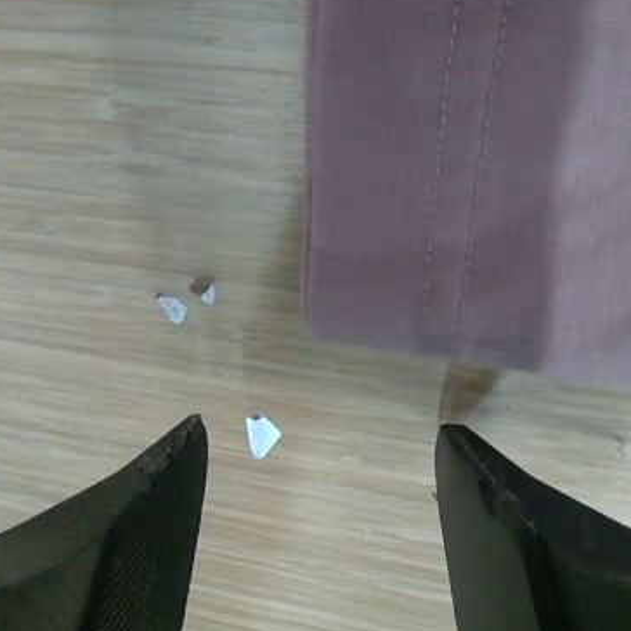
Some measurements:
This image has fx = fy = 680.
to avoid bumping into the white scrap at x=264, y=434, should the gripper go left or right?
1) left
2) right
2
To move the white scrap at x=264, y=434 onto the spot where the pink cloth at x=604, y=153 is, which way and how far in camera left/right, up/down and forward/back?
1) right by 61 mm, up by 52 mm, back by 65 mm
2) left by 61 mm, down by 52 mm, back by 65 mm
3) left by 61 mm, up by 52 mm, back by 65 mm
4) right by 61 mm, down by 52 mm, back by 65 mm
1
